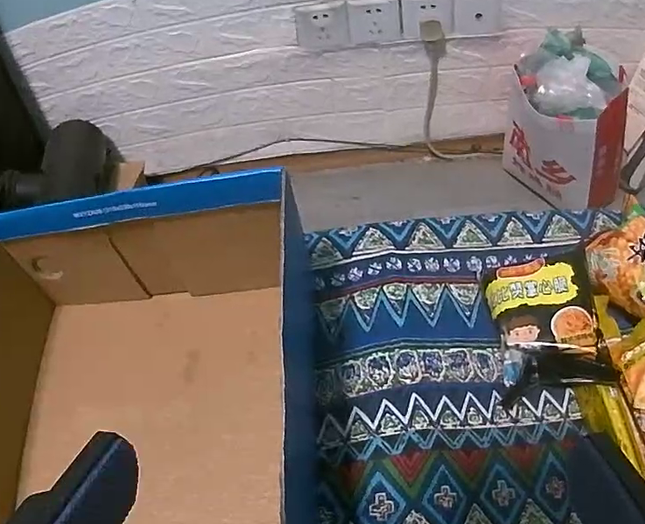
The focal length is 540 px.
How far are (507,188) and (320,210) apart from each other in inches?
13.65

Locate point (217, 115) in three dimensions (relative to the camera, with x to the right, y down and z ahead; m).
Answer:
(-0.193, -0.269, 0.947)

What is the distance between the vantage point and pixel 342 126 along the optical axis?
3.205 feet

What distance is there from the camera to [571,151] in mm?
734

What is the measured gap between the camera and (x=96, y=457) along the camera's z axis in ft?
0.302

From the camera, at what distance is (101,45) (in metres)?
0.815

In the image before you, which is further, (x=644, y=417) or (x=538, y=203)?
(x=538, y=203)

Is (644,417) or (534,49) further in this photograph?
(534,49)

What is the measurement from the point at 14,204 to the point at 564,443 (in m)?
0.850

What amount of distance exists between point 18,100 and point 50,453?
0.736 metres

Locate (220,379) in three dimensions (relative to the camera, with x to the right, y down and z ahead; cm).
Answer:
(-7.0, 7.9, 35.4)

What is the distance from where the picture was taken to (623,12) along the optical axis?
2.514 feet

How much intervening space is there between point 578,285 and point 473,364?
0.278 feet

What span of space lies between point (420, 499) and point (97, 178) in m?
0.799

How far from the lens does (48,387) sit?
363 millimetres

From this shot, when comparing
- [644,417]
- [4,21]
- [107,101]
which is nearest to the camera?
[644,417]

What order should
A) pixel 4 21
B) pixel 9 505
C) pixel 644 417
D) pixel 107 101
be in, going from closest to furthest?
pixel 644 417 → pixel 9 505 → pixel 4 21 → pixel 107 101

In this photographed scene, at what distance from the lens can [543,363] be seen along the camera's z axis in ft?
0.950

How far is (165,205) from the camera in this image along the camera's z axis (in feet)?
1.036

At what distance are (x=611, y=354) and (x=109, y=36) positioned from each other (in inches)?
34.07

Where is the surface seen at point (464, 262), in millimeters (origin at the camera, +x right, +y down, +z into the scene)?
(102, 0, 380)

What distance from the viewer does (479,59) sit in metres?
0.863
